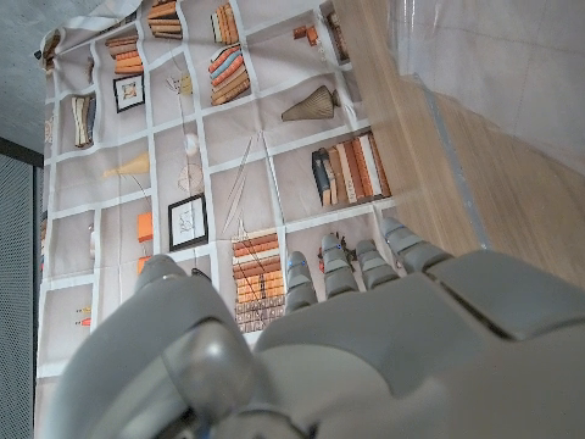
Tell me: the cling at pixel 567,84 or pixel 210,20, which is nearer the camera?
cling at pixel 567,84

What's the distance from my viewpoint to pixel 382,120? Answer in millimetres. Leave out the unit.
478

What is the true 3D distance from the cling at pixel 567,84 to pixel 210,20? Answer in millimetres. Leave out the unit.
852

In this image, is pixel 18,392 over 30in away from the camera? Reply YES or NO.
YES.

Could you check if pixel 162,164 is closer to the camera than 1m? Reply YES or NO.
YES.

